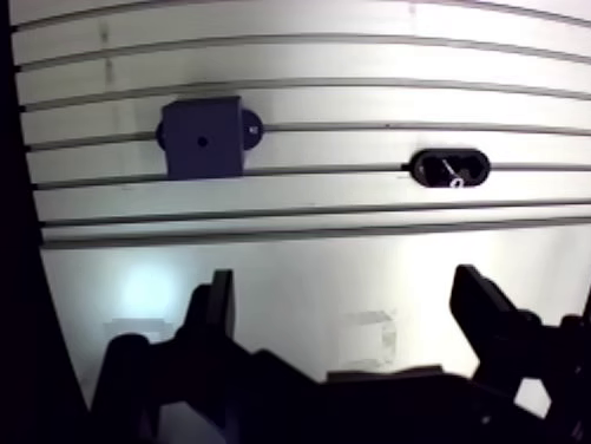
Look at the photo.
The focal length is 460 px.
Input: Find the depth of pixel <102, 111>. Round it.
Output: That's 47 cm.
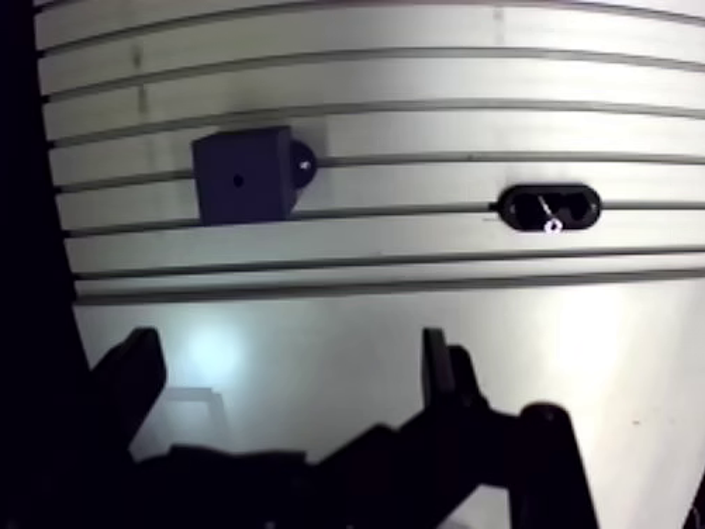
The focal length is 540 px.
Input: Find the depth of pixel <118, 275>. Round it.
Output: That's 56 cm.
